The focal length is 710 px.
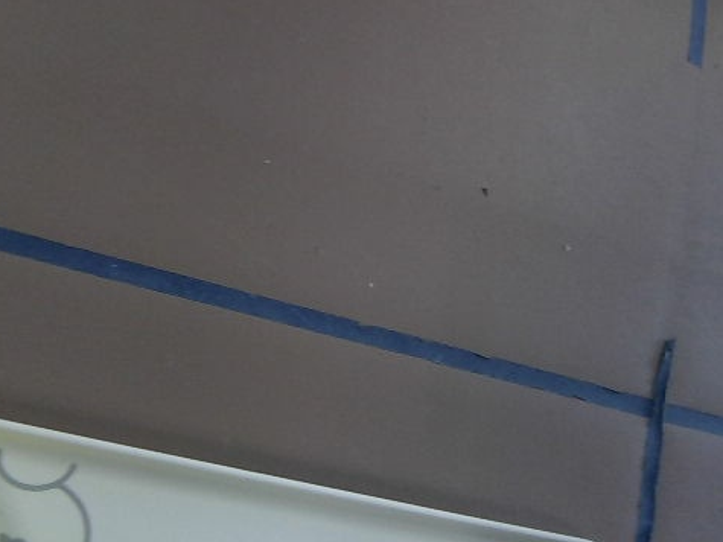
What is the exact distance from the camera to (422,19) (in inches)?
14.86

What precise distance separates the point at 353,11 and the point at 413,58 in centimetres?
3.9

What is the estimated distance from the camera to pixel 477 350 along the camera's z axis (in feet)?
1.148

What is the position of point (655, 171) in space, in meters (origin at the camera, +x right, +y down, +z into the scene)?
(0.164, -0.056, 0.406)

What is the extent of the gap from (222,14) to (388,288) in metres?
0.155

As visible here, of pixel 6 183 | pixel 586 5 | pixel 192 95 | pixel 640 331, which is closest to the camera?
pixel 6 183

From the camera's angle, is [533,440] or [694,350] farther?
[694,350]

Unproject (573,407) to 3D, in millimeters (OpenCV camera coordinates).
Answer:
(106, 68, 360)

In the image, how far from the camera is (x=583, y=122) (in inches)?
15.63

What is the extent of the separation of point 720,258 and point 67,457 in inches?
13.97

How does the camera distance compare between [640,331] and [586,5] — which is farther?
[586,5]

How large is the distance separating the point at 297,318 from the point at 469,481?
112 millimetres

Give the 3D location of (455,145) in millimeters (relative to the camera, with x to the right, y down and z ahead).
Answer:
(48, -65, 369)

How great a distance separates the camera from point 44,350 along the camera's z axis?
0.288 metres

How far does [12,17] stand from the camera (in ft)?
1.016

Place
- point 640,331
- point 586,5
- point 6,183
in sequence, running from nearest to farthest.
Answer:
point 6,183 < point 640,331 < point 586,5

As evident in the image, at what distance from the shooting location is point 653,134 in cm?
41.1

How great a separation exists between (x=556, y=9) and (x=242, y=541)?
0.326 metres

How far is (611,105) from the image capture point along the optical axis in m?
0.405

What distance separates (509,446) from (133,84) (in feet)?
0.808

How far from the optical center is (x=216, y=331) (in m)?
0.312

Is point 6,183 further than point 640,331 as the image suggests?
No

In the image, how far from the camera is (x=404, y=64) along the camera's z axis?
36.9cm
